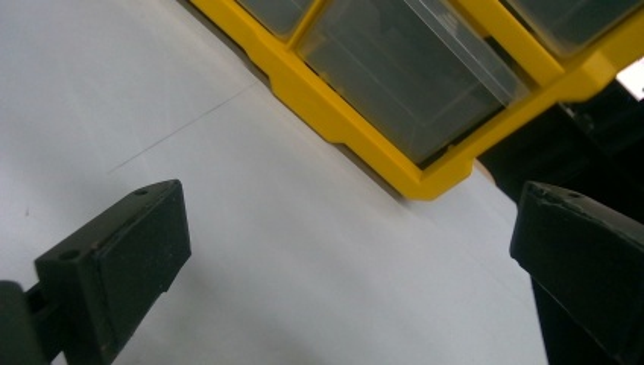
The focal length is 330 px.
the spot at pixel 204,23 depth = 214 mm.
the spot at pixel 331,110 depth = 206 mm.
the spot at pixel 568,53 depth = 159 mm.
